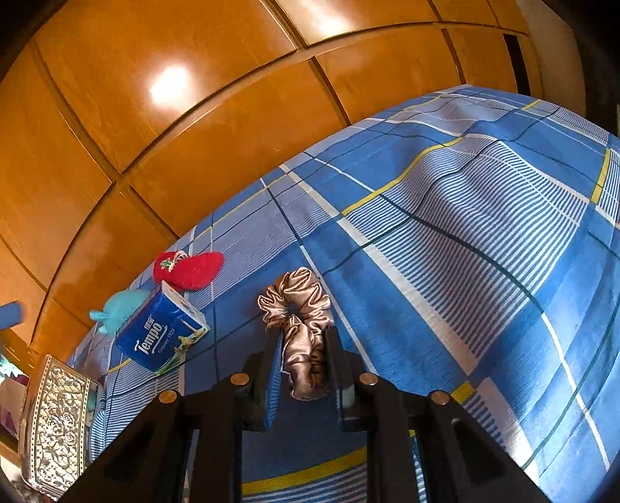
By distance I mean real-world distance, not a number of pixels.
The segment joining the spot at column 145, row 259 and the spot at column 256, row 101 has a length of 35.7 cm.
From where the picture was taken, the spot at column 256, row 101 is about 31.0 cm away.
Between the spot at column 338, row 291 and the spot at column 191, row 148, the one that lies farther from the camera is the spot at column 191, row 148.
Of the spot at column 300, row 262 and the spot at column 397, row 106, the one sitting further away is the spot at column 397, row 106.
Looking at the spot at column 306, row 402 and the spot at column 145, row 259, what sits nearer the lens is the spot at column 306, row 402.
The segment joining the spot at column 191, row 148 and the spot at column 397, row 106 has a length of 36.7 cm.
